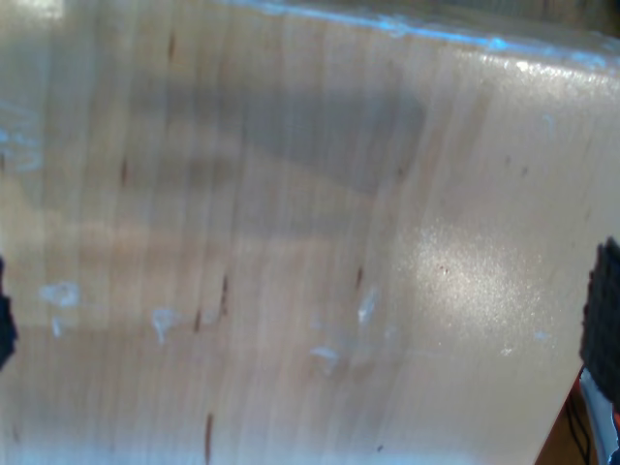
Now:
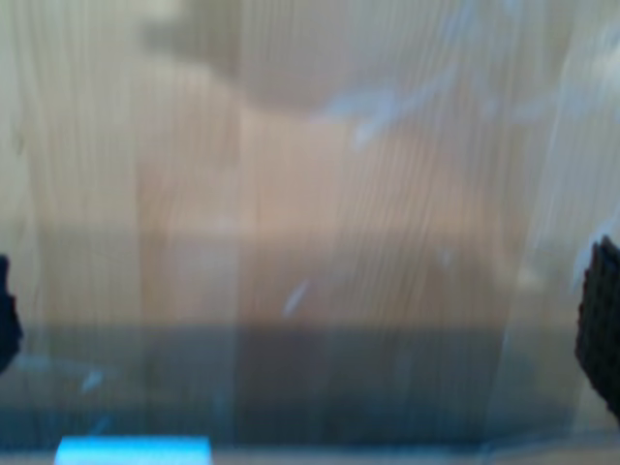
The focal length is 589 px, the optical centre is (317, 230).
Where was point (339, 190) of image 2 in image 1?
out of view
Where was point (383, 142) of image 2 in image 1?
out of view
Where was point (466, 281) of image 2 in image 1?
out of view
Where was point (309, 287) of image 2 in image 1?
out of view
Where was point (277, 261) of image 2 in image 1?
out of view
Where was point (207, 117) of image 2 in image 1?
out of view
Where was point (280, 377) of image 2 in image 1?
out of view
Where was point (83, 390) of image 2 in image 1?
out of view
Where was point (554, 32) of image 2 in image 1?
out of view
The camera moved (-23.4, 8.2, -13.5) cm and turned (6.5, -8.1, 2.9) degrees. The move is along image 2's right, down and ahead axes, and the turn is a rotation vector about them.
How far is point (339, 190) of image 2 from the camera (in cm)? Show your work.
In image 1: out of view, so can't triangulate
Depth ≈ 26.8 cm
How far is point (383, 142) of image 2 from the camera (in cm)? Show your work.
In image 1: out of view, so can't triangulate
Depth ≈ 26.1 cm
